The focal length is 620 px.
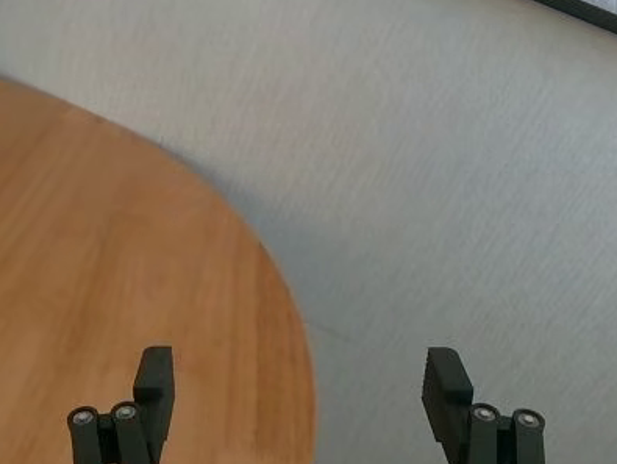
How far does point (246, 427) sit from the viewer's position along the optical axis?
0.33 m

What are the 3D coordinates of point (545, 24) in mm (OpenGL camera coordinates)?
(179, 157, -472)

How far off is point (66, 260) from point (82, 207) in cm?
6.8

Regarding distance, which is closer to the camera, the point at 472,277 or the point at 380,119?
the point at 380,119

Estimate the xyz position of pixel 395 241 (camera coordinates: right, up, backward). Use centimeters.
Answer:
(7.9, -0.8, -57.5)

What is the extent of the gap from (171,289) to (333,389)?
1.034ft

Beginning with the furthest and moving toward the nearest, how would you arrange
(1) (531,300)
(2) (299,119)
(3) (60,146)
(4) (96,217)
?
(1) (531,300) > (2) (299,119) > (3) (60,146) > (4) (96,217)

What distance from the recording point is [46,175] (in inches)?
17.98

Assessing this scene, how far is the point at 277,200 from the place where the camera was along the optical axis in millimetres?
581

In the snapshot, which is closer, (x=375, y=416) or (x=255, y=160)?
(x=255, y=160)

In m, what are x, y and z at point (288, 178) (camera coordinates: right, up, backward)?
(-0.019, 0.049, -0.568)

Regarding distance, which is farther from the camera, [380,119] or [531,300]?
[531,300]

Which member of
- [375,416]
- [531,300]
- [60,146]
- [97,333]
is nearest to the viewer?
[97,333]

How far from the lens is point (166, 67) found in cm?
54.3

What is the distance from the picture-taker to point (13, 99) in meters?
0.54

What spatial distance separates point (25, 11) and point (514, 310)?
0.53 metres

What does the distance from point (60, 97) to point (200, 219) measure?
8.43 inches

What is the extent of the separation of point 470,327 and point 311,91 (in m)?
0.27

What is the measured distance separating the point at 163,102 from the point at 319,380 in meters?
0.33

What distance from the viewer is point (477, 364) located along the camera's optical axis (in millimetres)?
617

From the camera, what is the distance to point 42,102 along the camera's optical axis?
555 millimetres

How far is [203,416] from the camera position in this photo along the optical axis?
1.070 feet

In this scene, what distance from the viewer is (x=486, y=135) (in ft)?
1.70
